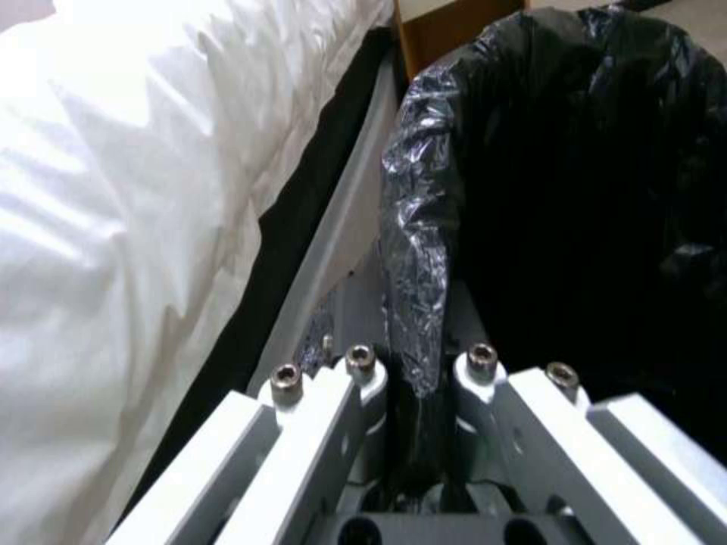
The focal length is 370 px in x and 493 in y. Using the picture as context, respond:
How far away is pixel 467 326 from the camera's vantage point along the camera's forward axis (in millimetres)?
102

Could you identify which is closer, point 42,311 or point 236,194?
point 42,311

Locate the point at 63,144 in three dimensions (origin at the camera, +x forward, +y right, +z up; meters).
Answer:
(0.280, -0.228, 0.073)

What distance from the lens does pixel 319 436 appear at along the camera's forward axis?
0.071 meters

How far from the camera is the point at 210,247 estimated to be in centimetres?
38.3

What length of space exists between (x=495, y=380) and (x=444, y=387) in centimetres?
1.2

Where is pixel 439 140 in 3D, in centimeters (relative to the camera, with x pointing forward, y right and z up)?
(11.6, 2.4, 3.1)

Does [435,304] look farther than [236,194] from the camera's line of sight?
No

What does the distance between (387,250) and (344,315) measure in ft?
0.061

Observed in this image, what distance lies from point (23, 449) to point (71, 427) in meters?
0.027

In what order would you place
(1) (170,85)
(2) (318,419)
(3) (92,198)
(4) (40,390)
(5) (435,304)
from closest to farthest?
(2) (318,419) → (5) (435,304) → (4) (40,390) → (3) (92,198) → (1) (170,85)

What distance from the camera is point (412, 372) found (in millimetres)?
90

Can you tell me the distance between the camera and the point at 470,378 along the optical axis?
8.8 cm

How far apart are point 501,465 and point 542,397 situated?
0.018 meters

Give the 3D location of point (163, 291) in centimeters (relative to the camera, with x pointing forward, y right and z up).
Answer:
(32.7, -17.7, -1.3)

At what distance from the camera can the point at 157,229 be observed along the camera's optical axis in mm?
330

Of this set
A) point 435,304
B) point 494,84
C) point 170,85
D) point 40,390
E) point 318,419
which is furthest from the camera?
point 170,85

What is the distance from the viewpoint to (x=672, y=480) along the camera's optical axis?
0.204ft

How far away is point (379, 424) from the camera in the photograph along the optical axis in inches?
3.59

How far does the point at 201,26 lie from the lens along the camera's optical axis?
0.420 meters

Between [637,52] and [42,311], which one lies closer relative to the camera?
[637,52]

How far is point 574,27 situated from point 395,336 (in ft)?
0.411

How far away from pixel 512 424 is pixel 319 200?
70.4 centimetres
